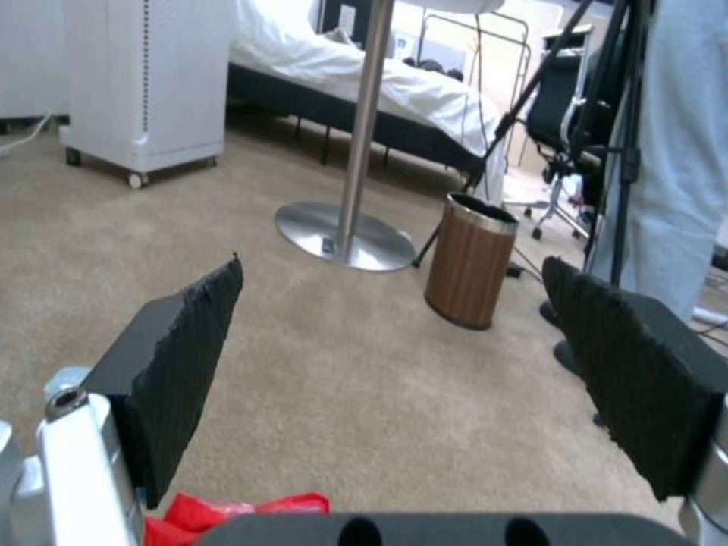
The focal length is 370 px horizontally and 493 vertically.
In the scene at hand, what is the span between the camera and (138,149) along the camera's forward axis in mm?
1241

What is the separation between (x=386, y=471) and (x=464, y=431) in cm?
19.9

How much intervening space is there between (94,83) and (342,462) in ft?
4.142

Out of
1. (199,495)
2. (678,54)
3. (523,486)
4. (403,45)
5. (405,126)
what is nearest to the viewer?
(199,495)

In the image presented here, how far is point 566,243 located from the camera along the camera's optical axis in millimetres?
2264

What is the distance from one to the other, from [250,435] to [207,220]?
2.609ft

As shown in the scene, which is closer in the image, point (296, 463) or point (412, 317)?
point (296, 463)

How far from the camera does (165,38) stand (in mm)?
1238

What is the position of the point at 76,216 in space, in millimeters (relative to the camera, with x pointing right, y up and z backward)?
(-807, 119, -1023)

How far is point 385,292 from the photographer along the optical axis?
44.36 inches

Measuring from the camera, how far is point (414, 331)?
984 mm

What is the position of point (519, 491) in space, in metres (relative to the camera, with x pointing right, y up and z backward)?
(0.265, -0.282, -0.631)

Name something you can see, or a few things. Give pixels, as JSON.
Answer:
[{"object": "red packet", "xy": [236, 512]}]

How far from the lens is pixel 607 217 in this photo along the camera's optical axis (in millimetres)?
1053

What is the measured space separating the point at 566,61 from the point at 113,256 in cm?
235.4

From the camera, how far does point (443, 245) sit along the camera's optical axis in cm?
106.3

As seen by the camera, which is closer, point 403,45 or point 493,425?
point 493,425

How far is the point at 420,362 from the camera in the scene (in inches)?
34.12
